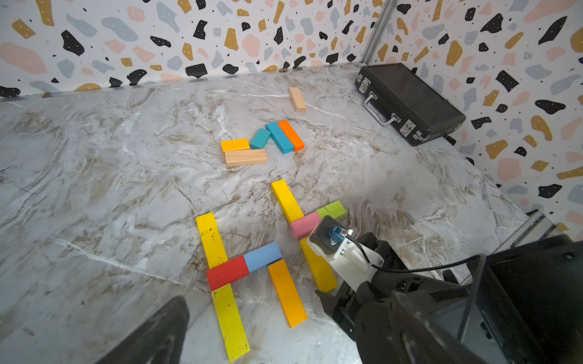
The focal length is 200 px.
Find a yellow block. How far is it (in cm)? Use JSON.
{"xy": [223, 297], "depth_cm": 30.1}
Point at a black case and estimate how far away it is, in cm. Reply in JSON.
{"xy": [426, 118], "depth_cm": 56.3}
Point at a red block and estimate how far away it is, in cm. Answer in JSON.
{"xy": [231, 271], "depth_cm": 32.1}
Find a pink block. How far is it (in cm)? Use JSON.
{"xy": [302, 226], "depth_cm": 38.3}
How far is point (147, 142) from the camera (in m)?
0.434
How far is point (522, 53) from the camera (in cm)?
51.1
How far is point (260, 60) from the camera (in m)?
0.656
